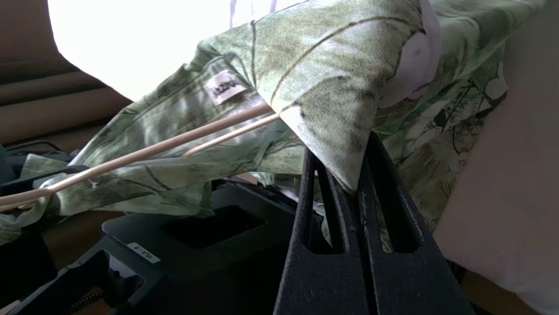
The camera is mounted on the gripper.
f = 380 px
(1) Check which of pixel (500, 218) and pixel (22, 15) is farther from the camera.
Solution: Pixel (22, 15).
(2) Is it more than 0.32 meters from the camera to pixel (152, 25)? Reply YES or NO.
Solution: YES.
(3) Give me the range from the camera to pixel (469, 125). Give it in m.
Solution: Approximately 0.389 meters.
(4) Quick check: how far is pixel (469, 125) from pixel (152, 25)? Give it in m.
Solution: Approximately 0.505 meters.
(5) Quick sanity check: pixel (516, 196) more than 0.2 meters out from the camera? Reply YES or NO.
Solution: YES.
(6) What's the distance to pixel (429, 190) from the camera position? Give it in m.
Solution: Approximately 0.439 meters.
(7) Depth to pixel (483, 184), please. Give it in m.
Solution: Approximately 0.411 meters.
